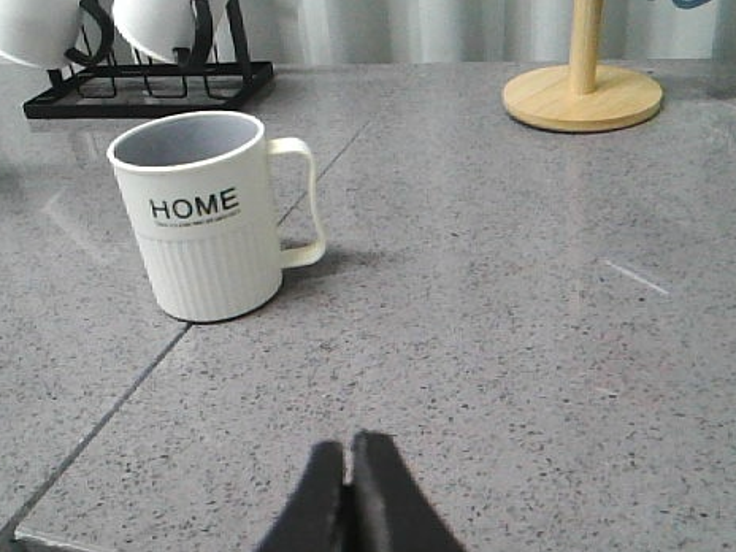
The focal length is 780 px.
Which one is closer to the lens, the spot at (130, 324) or the spot at (524, 398), in this image? Tell me briefly.

The spot at (524, 398), I think.

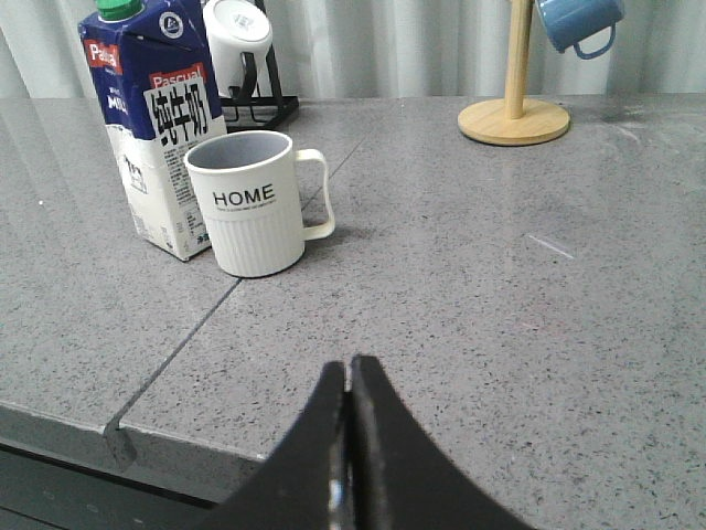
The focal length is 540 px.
Which one is closer to the lens, the spot at (601, 230) or the spot at (364, 326), in this image? Tell me briefly.

The spot at (364, 326), I think.

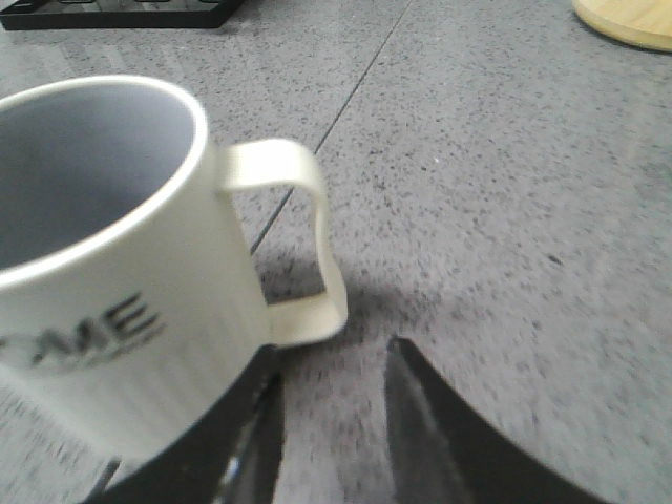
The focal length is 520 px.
Which one is closer to the lens, the spot at (519, 177) or the spot at (549, 365), in this image? Tell me briefly.

The spot at (549, 365), I think.

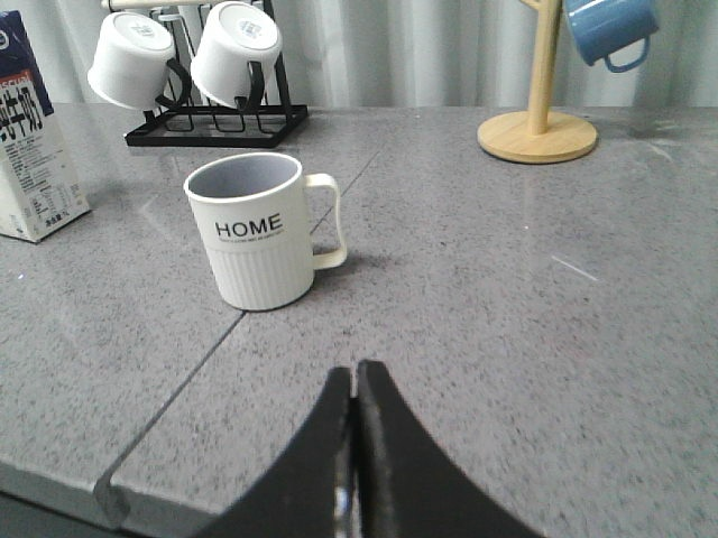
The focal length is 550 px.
Which one is closer to the lens, the spot at (618, 323) or the spot at (606, 120), in this image? Tell me briefly.

The spot at (618, 323), I think.

